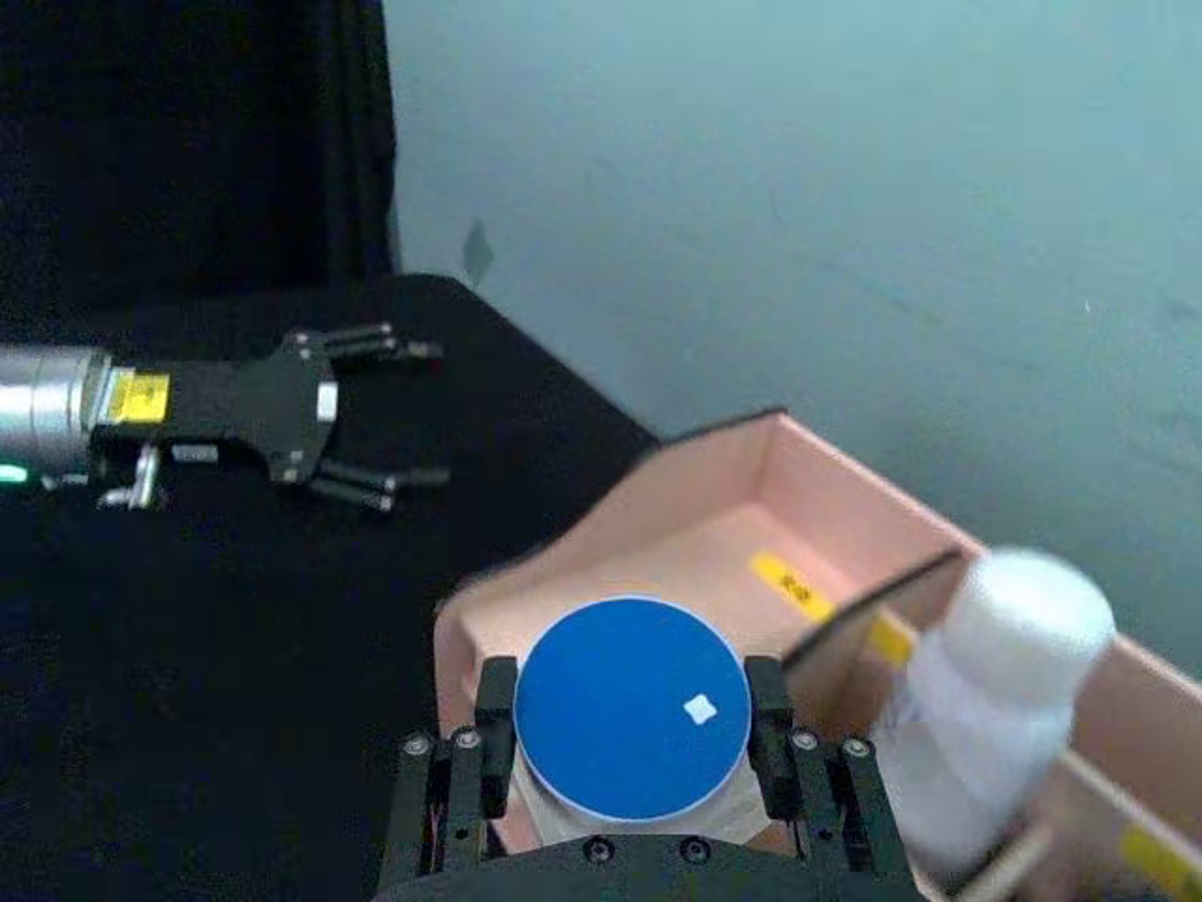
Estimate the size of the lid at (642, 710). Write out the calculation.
True size ≈ 4.7 cm
Endpoints: (515, 710), (750, 710)
Apparent size = 750 - 515 = 235 px
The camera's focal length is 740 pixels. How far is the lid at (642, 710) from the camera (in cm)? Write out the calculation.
Depth = focal length · true size / apparent size = 740 · 4.7 / 235 = 14.8 cm
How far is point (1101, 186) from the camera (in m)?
0.31
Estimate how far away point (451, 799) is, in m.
0.12
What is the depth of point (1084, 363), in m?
0.33
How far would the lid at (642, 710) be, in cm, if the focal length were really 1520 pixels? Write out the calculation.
Depth = focal length · true size / apparent size = 1520 · 4.7 / 235 = 30.4 cm
